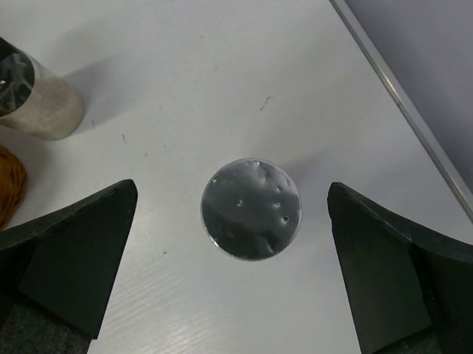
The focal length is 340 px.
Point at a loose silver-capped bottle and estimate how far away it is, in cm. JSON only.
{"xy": [250, 208], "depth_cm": 18.4}
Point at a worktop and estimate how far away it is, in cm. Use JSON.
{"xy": [177, 38], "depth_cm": 36.4}
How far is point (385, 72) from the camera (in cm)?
36.1
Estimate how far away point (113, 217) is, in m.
0.127
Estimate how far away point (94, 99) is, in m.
0.352
